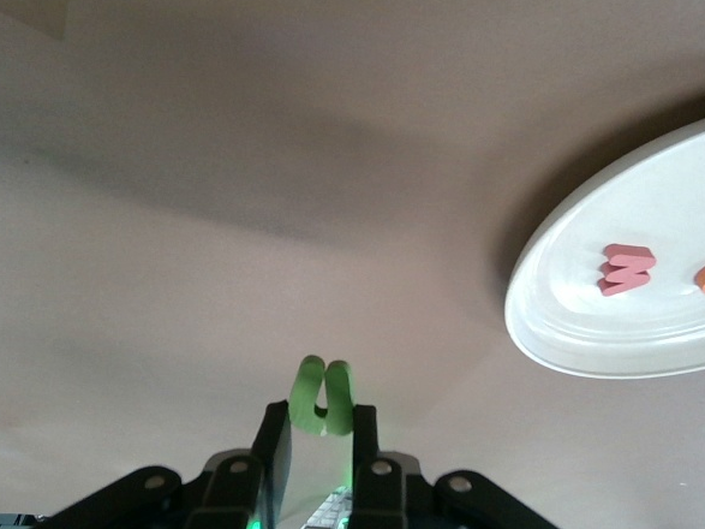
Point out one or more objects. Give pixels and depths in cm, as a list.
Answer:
- beige plate (592, 320): 28.6 cm

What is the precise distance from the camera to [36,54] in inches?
6.87

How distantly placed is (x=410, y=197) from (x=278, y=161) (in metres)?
0.065

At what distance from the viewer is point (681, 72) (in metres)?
0.178

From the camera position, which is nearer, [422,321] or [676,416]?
[422,321]

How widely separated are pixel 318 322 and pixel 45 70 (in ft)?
0.634

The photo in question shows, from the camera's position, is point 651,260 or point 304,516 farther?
point 304,516

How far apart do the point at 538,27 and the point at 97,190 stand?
0.204m

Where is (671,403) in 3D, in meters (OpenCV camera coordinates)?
(0.269, 0.117, 0.387)

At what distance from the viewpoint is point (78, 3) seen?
16.1cm

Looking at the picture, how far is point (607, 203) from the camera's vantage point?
221 millimetres

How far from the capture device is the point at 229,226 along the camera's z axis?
0.240 m

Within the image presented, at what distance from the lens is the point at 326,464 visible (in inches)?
19.50

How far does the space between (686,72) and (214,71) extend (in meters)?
0.184

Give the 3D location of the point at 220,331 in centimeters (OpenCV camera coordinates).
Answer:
(-8.8, 4.4, 31.0)

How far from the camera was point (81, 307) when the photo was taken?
291mm

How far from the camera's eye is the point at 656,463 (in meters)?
0.492

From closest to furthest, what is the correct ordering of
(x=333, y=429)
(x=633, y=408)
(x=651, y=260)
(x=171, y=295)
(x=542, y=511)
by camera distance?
(x=333, y=429)
(x=651, y=260)
(x=171, y=295)
(x=633, y=408)
(x=542, y=511)
